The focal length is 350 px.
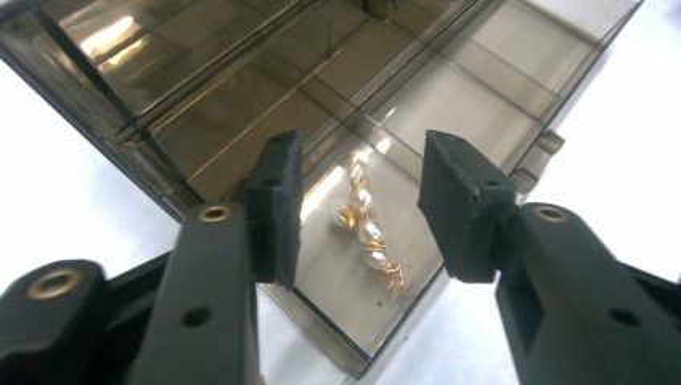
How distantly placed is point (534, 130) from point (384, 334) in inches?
4.91

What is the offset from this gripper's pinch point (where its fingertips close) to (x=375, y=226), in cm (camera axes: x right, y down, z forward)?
(1.0, 1.9, 4.2)

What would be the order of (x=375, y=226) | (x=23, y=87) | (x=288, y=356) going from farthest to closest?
(x=23, y=87)
(x=375, y=226)
(x=288, y=356)

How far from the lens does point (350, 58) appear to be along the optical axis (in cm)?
18.8

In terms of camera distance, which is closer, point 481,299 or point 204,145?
point 204,145

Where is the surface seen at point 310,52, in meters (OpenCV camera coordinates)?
(-0.011, -0.051, 0.127)

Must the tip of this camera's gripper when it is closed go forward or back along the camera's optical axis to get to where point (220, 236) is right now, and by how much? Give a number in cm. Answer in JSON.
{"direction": "back", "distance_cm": 3.5}

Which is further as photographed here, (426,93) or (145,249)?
(426,93)

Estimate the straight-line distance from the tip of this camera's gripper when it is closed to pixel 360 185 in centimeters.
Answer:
5.0

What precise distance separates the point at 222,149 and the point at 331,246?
0.058 metres

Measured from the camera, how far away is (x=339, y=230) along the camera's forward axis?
14.8cm

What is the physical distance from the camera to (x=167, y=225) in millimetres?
147

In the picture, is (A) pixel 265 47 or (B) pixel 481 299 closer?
(A) pixel 265 47

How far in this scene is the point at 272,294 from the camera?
136mm

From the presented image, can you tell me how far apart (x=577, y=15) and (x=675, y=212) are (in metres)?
0.131

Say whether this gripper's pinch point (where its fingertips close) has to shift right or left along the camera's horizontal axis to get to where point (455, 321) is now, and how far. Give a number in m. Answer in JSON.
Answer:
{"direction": "right", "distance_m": 0.040}

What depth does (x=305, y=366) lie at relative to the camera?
127 millimetres

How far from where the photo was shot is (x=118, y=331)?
63 millimetres

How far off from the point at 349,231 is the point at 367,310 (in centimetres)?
3.3

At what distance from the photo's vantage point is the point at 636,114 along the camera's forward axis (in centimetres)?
18.3

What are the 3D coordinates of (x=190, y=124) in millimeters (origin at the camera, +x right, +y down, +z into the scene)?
(-43, -20, 100)

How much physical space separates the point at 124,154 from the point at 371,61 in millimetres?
138

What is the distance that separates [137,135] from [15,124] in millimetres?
131

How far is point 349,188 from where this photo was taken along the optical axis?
0.157m

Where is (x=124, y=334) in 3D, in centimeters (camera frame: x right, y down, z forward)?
(-4.0, 2.6, 6.4)

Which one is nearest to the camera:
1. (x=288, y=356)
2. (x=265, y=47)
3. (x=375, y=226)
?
(x=265, y=47)

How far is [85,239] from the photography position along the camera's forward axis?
142mm
